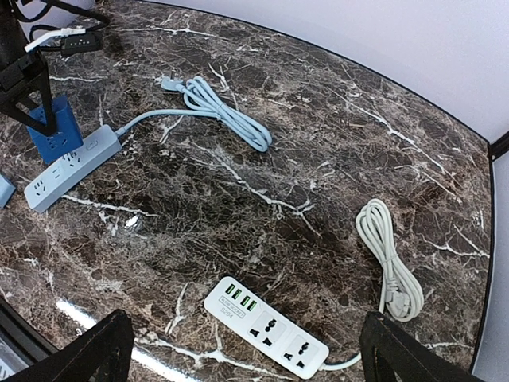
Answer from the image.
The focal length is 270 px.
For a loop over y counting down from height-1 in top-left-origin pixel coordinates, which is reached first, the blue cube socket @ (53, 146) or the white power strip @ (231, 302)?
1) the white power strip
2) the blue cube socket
1
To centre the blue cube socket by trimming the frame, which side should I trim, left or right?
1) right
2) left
1
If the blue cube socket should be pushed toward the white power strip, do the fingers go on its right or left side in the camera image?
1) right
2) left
2
